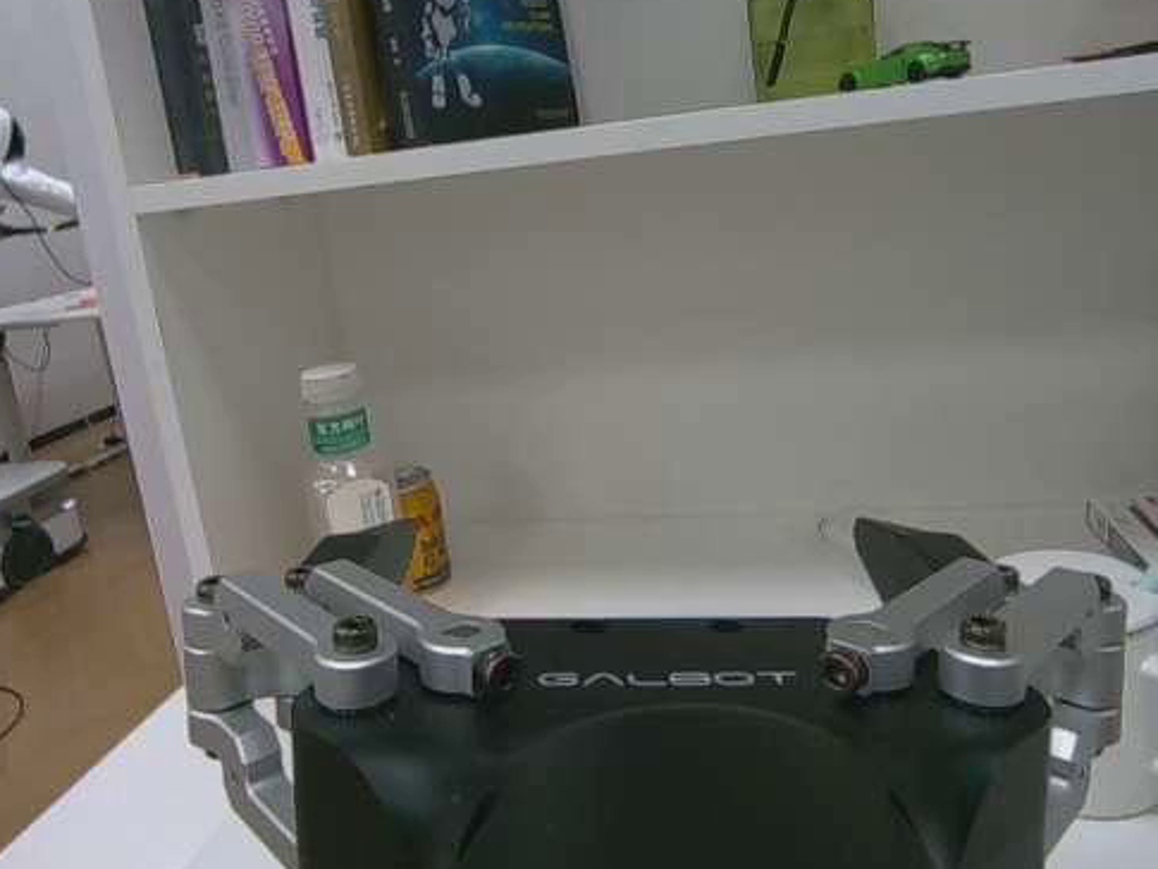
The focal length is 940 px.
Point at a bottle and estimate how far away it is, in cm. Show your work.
Pixel: (815, 15)
Edge pixels: (751, 22), (872, 9)
Apparent size = √((872 − 751)² + (22 − 9)²) = 122 px
Physical size ≈ 8.6 cm
Depth = focal length × physical size / apparent size = 940 × 8.6 / 122 = 66.3 cm
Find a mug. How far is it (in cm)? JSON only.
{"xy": [1154, 772], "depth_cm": 42.4}
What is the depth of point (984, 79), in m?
0.47
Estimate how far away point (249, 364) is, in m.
0.73
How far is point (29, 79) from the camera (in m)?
3.75
